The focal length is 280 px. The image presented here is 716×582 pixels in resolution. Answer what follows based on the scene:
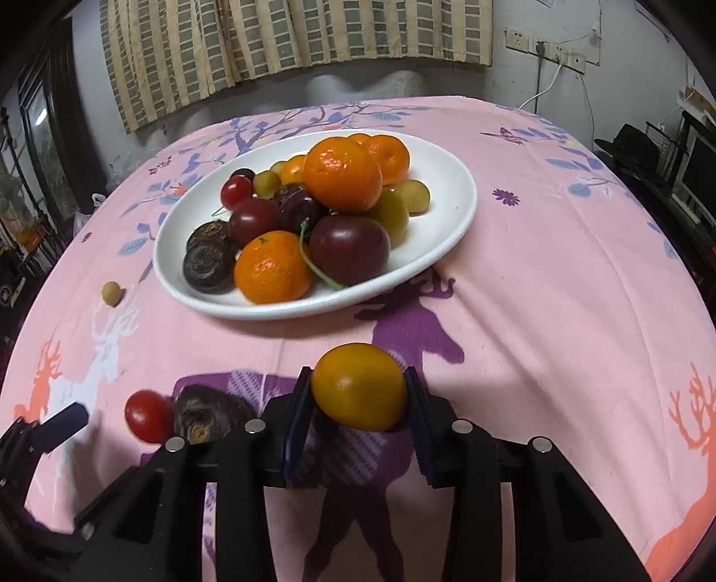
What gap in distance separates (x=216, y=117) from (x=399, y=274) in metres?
1.13

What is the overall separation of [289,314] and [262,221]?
7.5 centimetres

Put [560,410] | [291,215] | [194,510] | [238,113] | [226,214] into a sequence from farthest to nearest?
[238,113]
[226,214]
[291,215]
[560,410]
[194,510]

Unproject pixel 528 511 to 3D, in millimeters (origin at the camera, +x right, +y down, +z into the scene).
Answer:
(46, 56, 48)

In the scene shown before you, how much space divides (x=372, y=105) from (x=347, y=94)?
505 mm

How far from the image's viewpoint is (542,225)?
0.18 metres

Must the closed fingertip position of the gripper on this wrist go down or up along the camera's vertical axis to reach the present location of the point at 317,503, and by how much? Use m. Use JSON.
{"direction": "down", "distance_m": 0.049}

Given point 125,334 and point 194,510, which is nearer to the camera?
point 194,510

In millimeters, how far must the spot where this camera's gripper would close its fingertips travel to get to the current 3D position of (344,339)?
25

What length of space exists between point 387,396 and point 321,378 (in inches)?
1.03

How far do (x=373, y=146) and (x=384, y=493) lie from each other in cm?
23.2

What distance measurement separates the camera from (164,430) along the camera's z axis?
104 millimetres

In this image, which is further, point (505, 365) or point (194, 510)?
point (505, 365)

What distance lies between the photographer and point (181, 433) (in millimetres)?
95

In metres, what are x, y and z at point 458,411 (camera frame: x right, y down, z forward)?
(0.045, 0.049, 0.114)

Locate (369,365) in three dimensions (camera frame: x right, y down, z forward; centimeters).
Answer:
(0.4, 2.3, 10.1)

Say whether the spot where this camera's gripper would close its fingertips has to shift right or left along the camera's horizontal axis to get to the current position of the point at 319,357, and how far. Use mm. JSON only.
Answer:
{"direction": "left", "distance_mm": 22}

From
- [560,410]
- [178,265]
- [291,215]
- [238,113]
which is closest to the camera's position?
[560,410]

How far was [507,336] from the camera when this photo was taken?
0.411 feet

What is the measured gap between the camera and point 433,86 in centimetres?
68.5

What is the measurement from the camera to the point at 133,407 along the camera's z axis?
0.325 feet

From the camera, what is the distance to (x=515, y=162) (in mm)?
255

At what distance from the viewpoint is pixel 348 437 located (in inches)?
4.50

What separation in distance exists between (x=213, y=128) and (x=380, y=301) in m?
0.61

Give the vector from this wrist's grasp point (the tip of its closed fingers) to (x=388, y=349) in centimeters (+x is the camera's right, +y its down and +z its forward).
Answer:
(1.4, -1.4, 1.0)

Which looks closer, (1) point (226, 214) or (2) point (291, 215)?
(2) point (291, 215)

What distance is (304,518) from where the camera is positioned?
9.1 centimetres
